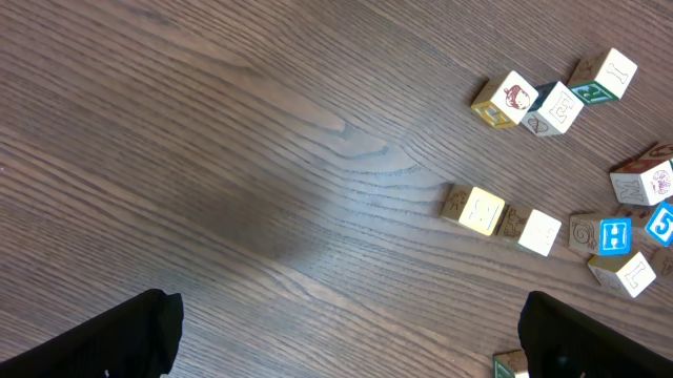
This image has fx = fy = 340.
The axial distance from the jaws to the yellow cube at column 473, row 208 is 15.8 centimetres.
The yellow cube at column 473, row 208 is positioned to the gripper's right.
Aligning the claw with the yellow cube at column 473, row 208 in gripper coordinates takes 10.4 centimetres right and 5.5 centimetres down.
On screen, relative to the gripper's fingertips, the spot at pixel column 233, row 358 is lower.
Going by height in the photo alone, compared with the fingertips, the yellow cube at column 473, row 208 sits higher.
